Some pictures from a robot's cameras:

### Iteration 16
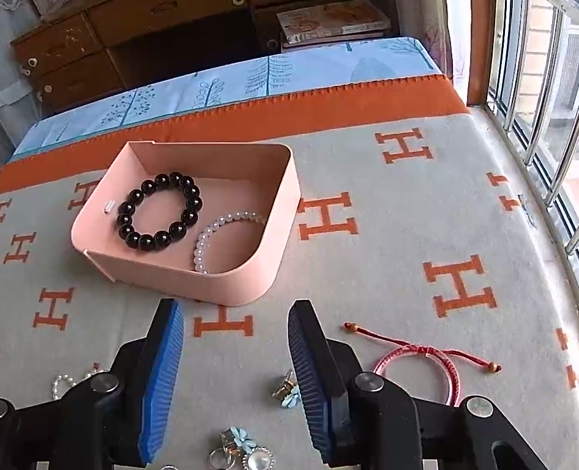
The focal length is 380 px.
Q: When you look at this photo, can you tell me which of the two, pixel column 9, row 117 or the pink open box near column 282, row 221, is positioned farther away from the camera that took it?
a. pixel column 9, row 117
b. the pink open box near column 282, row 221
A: a

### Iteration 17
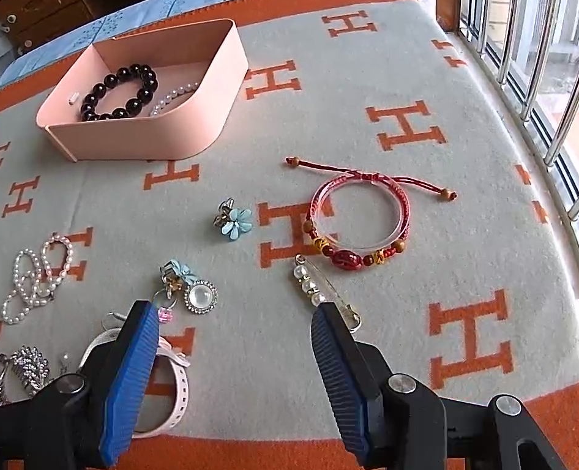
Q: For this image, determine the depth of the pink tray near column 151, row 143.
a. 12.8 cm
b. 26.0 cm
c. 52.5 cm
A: b

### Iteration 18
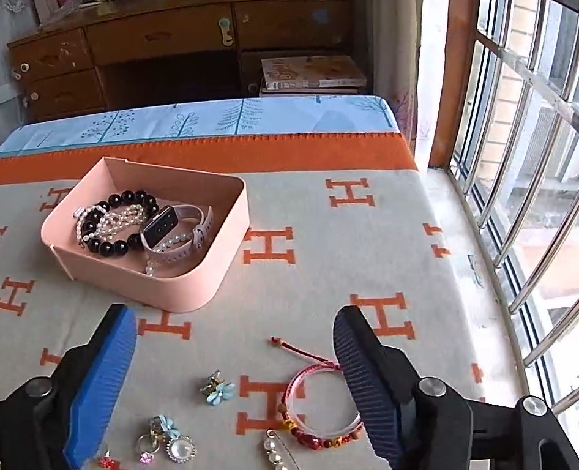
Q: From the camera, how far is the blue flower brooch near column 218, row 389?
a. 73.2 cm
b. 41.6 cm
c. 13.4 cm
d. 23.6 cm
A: d
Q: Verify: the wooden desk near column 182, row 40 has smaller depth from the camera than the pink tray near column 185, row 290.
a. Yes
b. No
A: b
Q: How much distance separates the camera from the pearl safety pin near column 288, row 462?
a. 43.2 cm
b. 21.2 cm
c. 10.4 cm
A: b

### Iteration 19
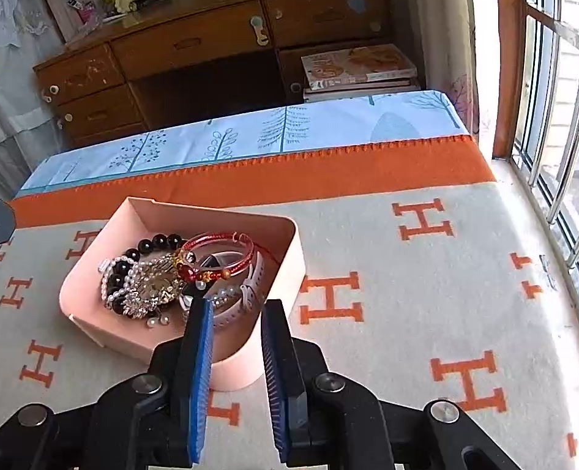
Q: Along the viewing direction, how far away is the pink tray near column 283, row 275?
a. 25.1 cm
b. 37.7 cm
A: a
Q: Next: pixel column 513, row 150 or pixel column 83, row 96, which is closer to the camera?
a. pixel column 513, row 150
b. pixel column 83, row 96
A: a
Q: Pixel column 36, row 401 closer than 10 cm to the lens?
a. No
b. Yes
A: a

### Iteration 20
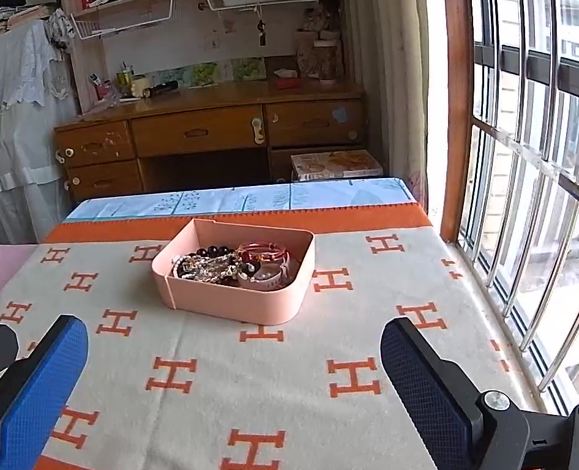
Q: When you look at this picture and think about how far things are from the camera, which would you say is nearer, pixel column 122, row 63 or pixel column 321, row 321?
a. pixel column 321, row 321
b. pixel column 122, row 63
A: a
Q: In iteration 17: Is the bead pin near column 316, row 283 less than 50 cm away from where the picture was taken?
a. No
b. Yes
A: b
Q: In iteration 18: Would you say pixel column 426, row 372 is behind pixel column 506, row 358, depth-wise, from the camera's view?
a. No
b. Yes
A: a
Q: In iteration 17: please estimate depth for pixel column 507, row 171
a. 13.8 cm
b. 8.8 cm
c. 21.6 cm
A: c
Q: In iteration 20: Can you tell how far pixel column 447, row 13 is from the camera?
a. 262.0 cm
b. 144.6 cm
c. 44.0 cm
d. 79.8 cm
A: d
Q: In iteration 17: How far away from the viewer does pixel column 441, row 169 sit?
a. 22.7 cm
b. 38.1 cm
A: a
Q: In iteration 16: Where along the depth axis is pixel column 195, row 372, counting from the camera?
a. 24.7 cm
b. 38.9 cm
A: a
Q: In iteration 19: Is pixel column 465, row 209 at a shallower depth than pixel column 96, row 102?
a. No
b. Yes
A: b
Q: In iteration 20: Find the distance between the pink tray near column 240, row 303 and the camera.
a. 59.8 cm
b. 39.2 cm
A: b
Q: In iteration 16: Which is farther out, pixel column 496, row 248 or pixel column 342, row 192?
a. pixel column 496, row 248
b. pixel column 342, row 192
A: b
